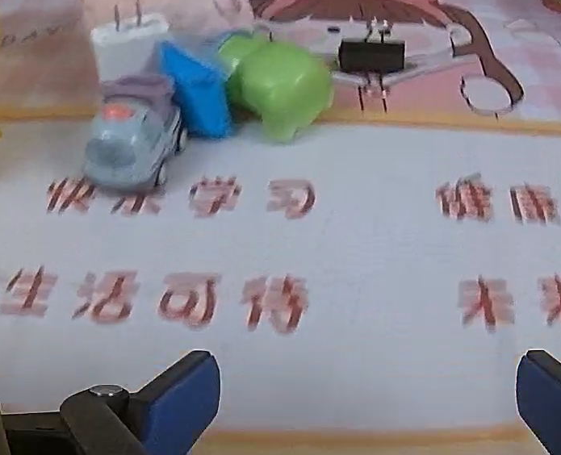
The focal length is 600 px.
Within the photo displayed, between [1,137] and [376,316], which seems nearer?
[376,316]

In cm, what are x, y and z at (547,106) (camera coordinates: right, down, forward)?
(16.8, -7.7, 35.1)

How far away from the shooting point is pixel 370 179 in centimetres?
29.9

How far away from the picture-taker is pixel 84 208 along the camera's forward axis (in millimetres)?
286

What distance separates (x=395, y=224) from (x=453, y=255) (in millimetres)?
31

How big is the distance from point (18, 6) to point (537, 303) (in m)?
0.473

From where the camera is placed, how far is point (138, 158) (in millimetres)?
274

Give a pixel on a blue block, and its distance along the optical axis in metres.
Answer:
[196,92], 0.303 metres

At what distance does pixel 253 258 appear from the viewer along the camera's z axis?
0.861 feet

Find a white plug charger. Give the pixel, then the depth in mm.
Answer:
(127, 43), 311 mm

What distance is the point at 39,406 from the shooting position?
21.0 centimetres

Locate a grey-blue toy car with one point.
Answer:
(131, 144)

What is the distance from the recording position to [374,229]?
275 millimetres

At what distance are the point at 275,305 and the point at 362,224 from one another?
2.41 inches

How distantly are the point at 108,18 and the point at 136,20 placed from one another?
22 mm

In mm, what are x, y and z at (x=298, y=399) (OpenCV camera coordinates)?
(5, 63, 213)

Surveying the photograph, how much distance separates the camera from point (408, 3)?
0.458 meters

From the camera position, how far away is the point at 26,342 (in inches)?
9.11

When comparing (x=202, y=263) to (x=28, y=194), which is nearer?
(x=202, y=263)

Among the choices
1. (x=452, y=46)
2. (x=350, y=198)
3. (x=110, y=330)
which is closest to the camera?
(x=110, y=330)

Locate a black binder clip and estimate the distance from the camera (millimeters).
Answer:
(371,53), 364 millimeters

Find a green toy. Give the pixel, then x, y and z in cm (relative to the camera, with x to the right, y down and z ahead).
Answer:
(281, 88), at (0.0, -7.1, 30.3)
